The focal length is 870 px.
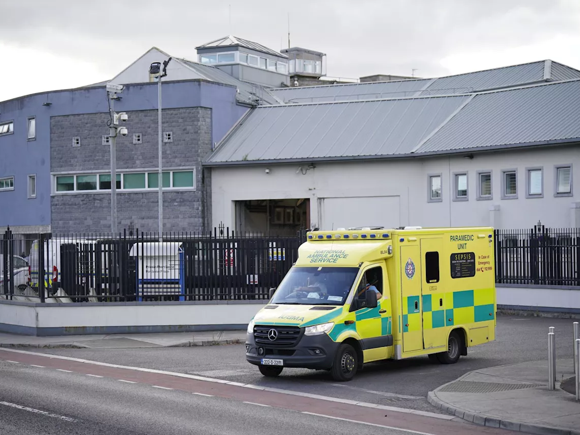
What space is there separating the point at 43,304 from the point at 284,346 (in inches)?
428

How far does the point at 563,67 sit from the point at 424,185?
20.5 meters

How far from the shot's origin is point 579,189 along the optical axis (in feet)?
121

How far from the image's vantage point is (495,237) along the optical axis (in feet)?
99.7

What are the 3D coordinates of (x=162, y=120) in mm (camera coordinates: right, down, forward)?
(-6664, -5085, 45834)

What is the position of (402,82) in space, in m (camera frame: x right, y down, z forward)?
(8.00, -9.60, 62.22)

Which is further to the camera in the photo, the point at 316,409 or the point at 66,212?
the point at 66,212

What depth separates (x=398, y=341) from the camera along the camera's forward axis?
15775 mm

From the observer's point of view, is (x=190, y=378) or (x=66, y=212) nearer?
(x=190, y=378)

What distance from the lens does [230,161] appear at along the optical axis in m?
44.8

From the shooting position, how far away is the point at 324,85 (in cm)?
6377

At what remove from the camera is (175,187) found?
45.8m

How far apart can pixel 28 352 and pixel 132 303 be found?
3.59m

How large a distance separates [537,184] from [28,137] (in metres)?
28.3

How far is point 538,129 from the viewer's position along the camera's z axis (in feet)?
128

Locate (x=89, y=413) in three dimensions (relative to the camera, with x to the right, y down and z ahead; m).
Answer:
(-2.73, 2.66, 11.86)

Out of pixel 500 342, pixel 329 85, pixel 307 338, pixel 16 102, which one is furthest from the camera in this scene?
pixel 329 85

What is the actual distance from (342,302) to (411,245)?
1974 mm

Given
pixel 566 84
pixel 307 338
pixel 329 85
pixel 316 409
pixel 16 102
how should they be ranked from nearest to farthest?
pixel 316 409
pixel 307 338
pixel 566 84
pixel 16 102
pixel 329 85

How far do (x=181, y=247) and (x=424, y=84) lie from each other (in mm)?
40571

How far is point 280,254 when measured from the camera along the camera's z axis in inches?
930

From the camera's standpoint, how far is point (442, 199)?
41571 mm

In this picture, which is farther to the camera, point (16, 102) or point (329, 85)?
point (329, 85)
